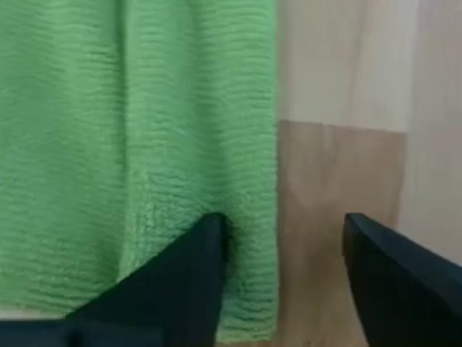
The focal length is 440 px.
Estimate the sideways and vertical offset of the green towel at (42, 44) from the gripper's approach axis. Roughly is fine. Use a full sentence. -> The gripper should go 7 cm to the left and 4 cm up.
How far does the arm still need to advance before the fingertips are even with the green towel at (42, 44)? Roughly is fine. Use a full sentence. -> Counting only the direction the gripper points, the green towel at (42, 44) is ahead of the jaw tips by 3 cm.
